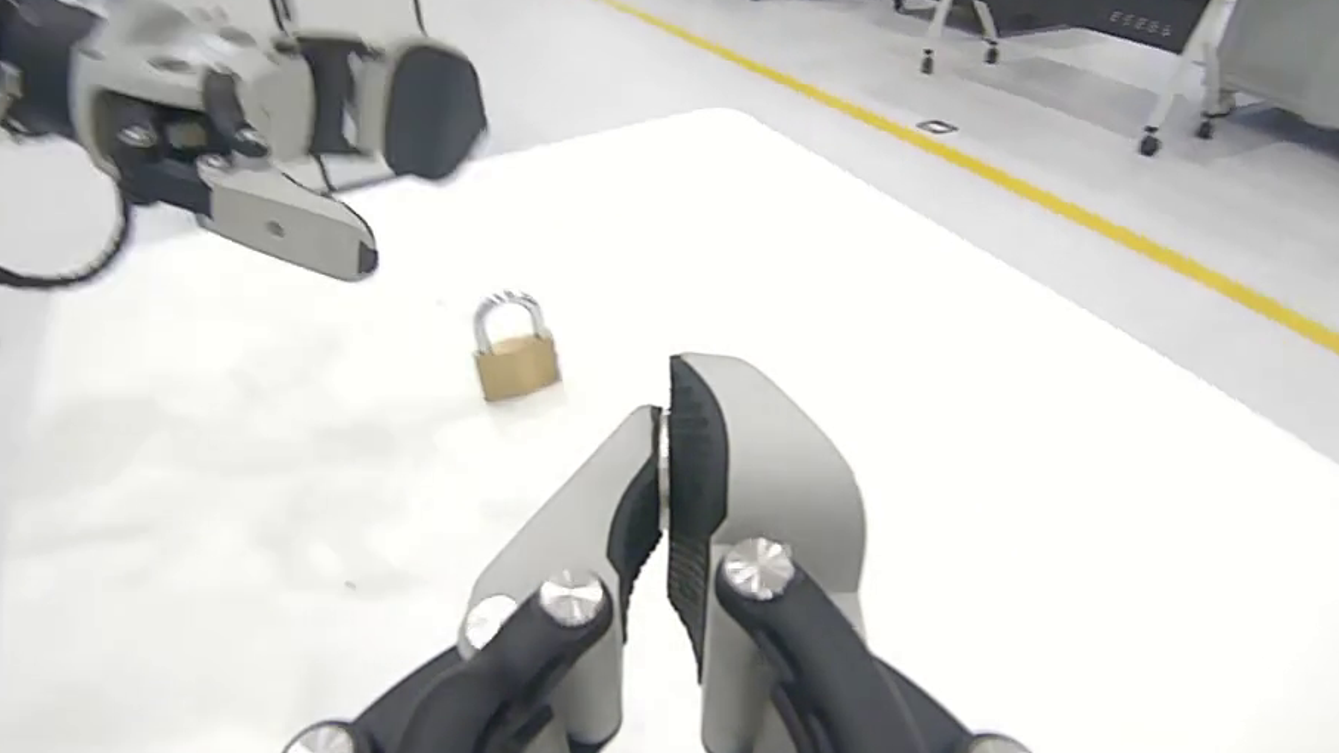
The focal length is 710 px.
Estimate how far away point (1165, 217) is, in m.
1.993
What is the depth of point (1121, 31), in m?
2.440
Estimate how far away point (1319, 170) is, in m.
2.197
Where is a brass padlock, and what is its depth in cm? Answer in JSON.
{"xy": [520, 365], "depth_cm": 38.6}
